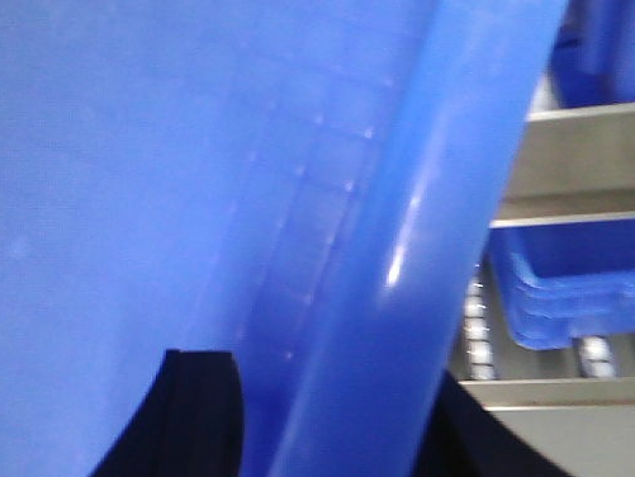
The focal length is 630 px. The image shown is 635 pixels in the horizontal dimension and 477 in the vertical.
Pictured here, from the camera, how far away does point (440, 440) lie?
0.09 metres

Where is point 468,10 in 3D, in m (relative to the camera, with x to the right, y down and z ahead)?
(0.024, -0.037, 0.102)

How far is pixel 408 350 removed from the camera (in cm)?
8.9

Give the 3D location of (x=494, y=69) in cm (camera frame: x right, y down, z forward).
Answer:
(2.8, -2.7, 9.9)

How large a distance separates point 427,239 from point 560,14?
4.3 centimetres

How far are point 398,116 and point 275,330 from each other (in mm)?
63

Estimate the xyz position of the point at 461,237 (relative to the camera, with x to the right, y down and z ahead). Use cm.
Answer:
(2.2, 0.0, 9.8)

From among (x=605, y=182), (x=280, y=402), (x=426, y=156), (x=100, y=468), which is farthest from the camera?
(x=605, y=182)

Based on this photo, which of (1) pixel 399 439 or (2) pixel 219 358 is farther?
(2) pixel 219 358

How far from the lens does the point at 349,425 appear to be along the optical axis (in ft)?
0.28

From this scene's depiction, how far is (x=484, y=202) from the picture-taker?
9.9 centimetres

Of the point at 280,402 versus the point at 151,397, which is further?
the point at 280,402

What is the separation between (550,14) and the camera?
10.1cm

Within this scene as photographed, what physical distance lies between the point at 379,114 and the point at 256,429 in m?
0.09

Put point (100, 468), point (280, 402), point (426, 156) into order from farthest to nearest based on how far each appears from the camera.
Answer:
point (280, 402) > point (426, 156) > point (100, 468)

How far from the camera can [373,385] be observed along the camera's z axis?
3.43 inches

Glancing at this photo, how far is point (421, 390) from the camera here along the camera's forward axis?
0.09 m

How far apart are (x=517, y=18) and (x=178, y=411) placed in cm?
8.0

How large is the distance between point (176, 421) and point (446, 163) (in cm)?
5.5

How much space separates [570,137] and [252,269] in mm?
201

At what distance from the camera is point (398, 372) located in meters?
0.09

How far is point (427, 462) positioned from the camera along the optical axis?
0.08m

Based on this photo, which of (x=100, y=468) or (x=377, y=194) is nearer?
(x=100, y=468)
